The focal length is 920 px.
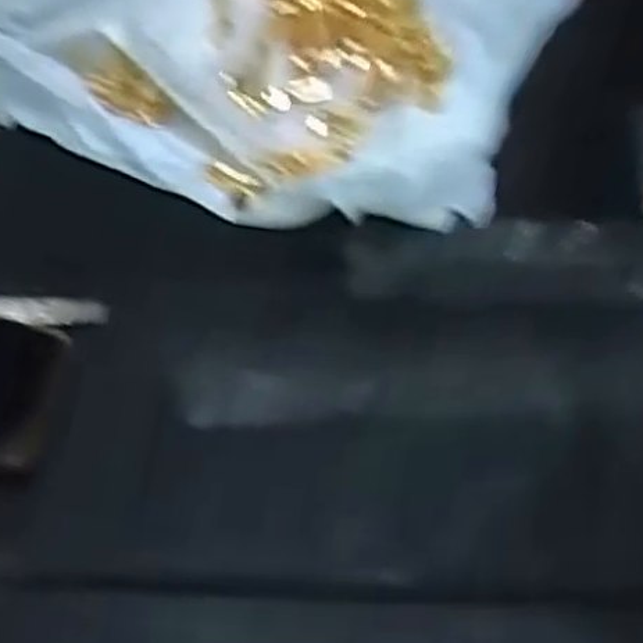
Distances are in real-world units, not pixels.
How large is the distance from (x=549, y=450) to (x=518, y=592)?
0.09 meters

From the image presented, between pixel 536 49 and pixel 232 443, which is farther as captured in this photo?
pixel 536 49

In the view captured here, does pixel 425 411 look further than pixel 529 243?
No

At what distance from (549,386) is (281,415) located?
149mm

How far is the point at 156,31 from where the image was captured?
22.42 inches

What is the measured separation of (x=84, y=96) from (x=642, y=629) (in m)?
0.43

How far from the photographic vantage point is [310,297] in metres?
0.52

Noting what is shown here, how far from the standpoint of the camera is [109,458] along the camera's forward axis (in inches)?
20.15

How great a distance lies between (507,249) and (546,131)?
94 millimetres

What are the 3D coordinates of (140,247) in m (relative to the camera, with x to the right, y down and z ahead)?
(-0.109, -0.044, 0.551)

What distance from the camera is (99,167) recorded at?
1.848ft

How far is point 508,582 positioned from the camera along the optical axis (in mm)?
458

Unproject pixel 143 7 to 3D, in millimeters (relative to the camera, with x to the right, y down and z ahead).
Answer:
(-111, -193, 579)

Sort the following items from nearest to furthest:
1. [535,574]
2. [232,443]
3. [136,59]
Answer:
[535,574] < [232,443] < [136,59]

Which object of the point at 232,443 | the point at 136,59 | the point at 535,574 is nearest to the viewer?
the point at 535,574

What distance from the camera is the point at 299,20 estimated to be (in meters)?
0.58

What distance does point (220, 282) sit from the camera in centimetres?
52.8

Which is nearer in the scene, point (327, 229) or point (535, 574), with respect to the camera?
point (535, 574)

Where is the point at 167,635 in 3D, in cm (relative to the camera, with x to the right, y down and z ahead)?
(-7.5, 15.2, 43.3)

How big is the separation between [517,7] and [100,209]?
29.0cm

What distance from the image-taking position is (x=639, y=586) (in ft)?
1.51

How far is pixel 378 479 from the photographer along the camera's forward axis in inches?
20.86

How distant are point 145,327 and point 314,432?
0.11m
